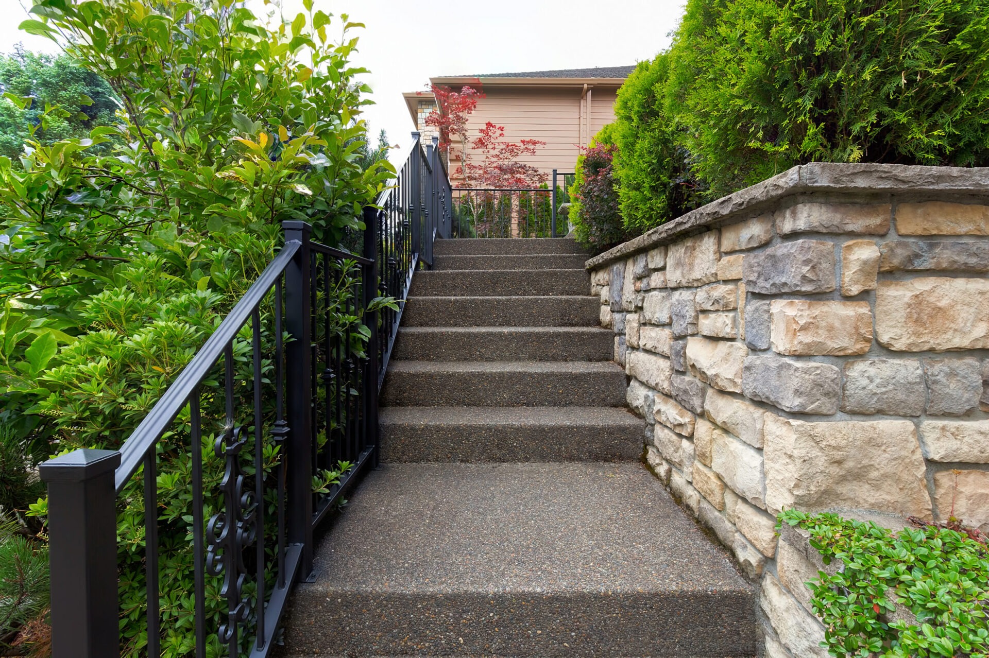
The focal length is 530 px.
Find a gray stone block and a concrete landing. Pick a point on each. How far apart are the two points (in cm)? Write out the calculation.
Gray stone block: at (792, 384), depth ≈ 137.2 cm
Concrete landing: at (519, 566), depth ≈ 159.2 cm
Offset in the image plane ≈ 89.2 cm
Depth offset = 159.2 - 137.2 = 22.0 cm
Straight-line distance = sqrt(offset in the image plane^2 + depth offset^2) = sqrt(89.2^2 + 22.0^2) = 91.9 cm
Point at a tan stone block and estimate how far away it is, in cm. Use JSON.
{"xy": [846, 466], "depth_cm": 136.5}
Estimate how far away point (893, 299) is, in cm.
137.1
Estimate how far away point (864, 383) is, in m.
1.370
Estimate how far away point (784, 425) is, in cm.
139.3
